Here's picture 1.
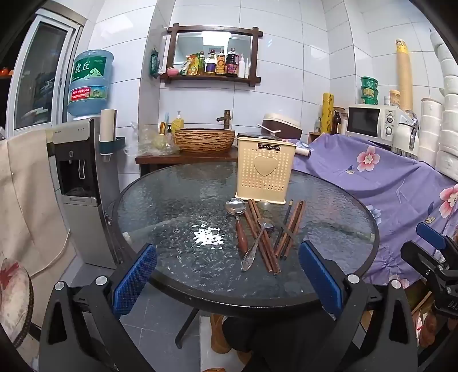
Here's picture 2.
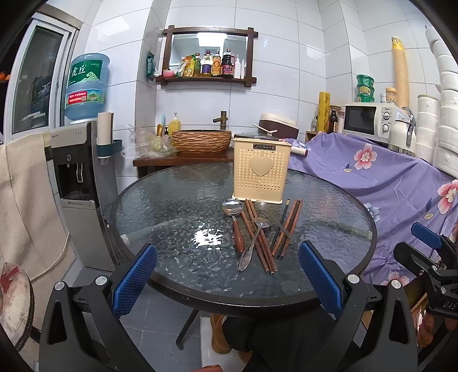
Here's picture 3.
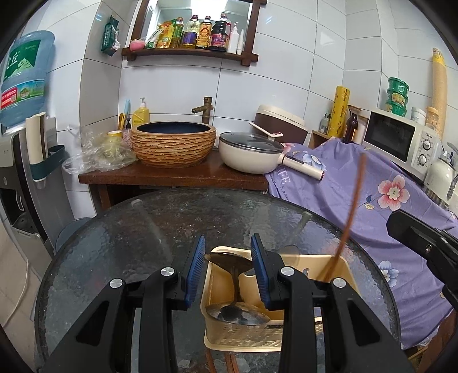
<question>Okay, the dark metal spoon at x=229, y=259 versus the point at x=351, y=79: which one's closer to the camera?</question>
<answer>the dark metal spoon at x=229, y=259</answer>
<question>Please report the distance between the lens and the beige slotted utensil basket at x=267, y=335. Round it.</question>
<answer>about 0.11m</answer>
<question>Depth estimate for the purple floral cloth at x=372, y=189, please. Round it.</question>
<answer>about 0.60m</answer>
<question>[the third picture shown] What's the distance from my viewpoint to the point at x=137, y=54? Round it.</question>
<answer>about 0.65m</answer>
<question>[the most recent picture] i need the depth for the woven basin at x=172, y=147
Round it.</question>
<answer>about 0.59m</answer>
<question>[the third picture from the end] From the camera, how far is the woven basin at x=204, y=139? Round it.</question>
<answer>about 0.94m</answer>
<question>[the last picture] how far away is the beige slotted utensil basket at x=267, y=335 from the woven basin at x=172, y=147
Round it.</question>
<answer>about 0.60m</answer>
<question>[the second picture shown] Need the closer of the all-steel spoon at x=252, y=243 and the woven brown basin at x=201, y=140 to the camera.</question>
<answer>the all-steel spoon</answer>
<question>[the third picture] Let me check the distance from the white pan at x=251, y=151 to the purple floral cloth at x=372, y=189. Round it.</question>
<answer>about 0.58m</answer>
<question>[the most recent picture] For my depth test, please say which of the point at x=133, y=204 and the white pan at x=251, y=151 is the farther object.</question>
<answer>the white pan at x=251, y=151</answer>
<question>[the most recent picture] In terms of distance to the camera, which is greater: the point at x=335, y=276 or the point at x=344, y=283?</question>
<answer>the point at x=335, y=276</answer>
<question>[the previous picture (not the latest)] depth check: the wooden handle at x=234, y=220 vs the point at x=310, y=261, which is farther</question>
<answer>the wooden handle at x=234, y=220</answer>
